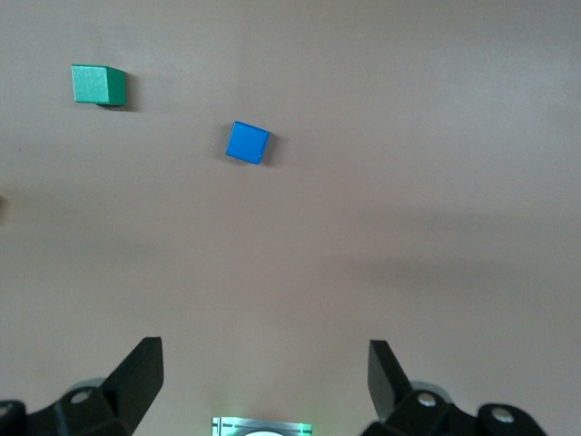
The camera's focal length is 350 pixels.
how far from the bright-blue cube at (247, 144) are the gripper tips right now Roughly 14.8 inches.
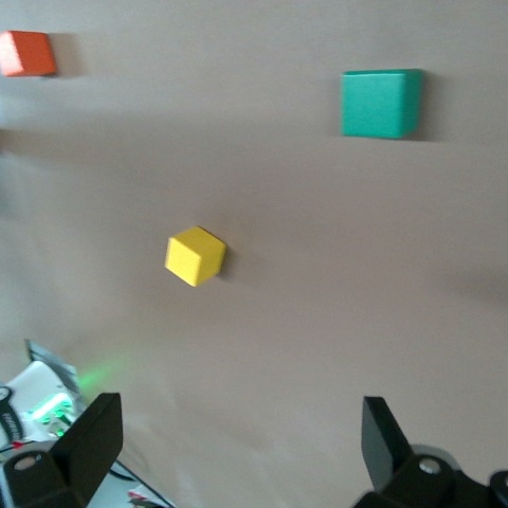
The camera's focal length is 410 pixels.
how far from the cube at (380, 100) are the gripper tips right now Roughly 9.7 inches.
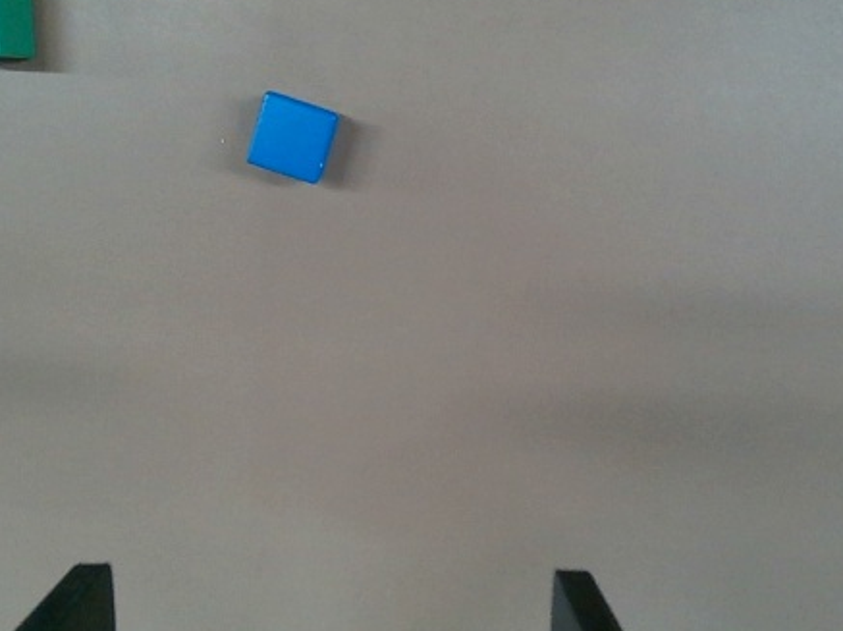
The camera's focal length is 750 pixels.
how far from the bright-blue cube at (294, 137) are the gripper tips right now Roughly 15.0 inches.
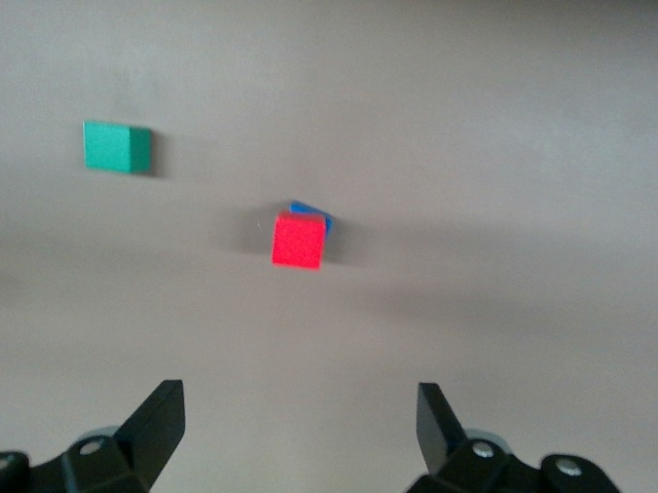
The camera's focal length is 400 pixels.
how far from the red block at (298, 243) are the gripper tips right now Roughly 10.1 inches.
